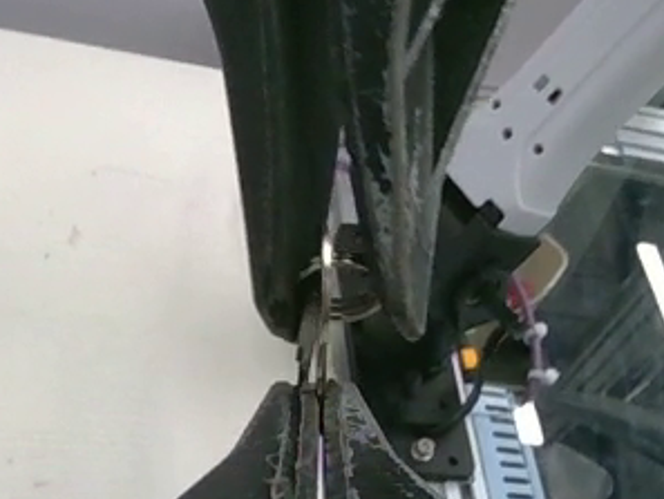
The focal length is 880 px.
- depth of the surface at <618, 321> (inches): 26.2
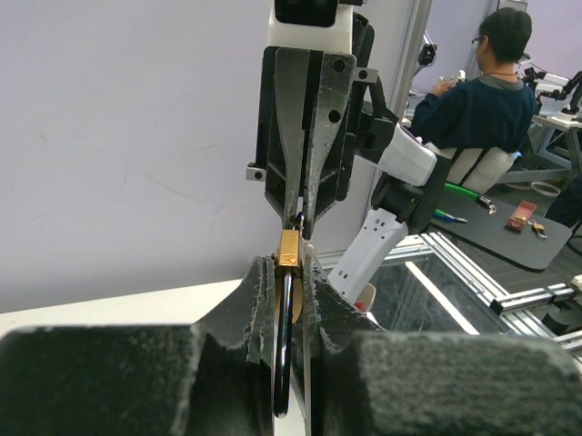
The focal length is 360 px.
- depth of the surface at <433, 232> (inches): 44.1
